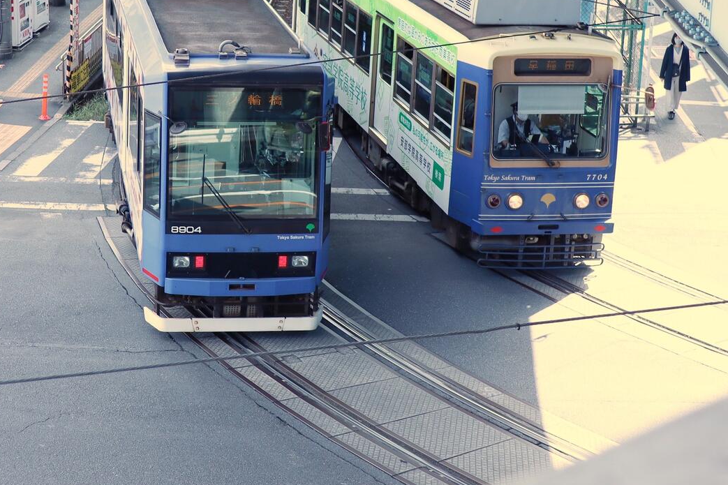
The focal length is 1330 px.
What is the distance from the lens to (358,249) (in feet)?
58.4

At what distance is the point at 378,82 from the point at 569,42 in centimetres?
414

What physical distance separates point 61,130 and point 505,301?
33.4 ft

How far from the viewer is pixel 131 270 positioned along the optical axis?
16.6 metres

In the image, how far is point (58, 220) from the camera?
18361 millimetres

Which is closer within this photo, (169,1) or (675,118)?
(169,1)

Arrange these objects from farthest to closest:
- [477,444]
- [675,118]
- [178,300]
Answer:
[675,118], [178,300], [477,444]

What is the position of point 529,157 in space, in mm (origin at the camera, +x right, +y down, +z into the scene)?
(1947, -1016, 15960)

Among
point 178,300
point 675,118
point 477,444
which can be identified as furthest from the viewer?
point 675,118

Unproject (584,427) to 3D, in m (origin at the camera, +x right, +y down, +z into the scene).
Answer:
(2.07, 1.74, 13.00)

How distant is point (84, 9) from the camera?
3285 cm

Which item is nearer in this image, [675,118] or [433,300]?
[433,300]

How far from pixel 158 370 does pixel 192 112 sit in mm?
2730

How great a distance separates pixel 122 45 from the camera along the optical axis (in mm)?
18232

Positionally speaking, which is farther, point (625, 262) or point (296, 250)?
point (625, 262)

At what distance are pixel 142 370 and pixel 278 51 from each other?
148 inches

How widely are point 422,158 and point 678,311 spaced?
148 inches

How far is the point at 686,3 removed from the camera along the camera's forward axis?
12.7m

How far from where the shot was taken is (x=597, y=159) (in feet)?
52.7

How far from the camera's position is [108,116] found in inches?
907

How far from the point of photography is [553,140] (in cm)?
1616

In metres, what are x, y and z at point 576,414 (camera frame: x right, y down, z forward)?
(2.04, 1.66, 13.29)

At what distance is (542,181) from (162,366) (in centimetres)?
526
